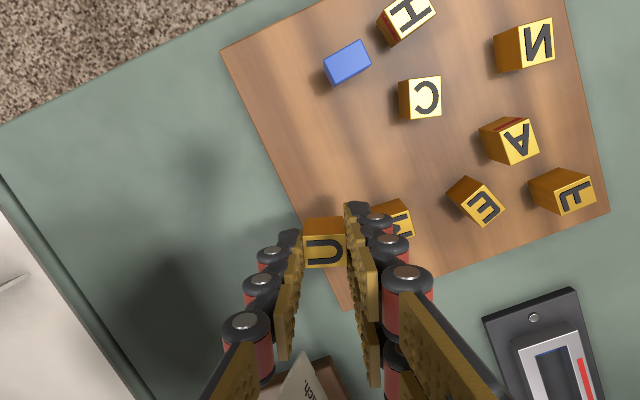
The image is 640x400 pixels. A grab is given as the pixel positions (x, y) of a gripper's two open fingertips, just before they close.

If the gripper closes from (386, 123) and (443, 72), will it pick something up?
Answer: Yes

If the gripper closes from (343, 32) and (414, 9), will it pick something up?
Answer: No

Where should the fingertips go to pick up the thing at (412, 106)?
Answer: [[381, 102], [449, 93]]

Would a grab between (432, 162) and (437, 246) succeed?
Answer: No

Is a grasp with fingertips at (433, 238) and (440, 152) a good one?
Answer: No

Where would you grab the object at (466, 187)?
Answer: [[445, 218], [494, 174]]

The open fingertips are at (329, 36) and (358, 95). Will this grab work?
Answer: Yes

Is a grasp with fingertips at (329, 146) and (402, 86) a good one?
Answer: No

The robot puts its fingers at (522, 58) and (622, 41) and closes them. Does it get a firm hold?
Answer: No

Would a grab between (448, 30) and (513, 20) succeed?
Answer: No

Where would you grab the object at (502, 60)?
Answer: [[475, 21], [548, 84]]

